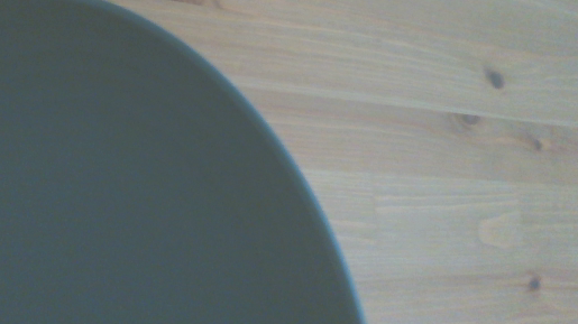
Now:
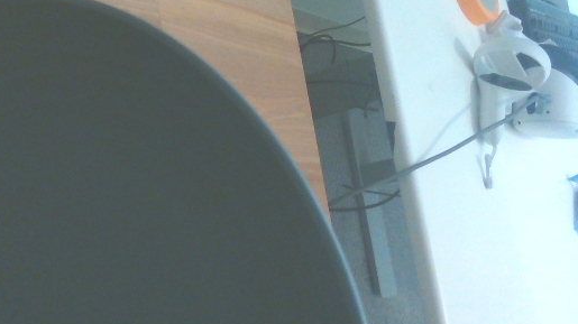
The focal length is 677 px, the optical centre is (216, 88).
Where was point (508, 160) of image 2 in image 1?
out of view
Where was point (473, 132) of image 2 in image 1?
out of view
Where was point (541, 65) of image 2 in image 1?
out of view
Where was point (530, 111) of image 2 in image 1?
out of view
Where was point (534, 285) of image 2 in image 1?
out of view
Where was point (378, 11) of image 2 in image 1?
out of view
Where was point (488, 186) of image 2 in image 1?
out of view
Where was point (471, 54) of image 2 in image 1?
out of view
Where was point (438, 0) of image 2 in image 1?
out of view
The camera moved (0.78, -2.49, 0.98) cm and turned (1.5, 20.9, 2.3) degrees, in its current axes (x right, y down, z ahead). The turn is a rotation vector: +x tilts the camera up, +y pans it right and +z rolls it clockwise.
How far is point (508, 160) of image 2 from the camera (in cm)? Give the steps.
Match in image 1: out of view, so can't triangulate
Estimated depth ≈ 92.9 cm
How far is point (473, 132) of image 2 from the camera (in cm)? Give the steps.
Match in image 1: out of view, so can't triangulate
Estimated depth ≈ 86.4 cm
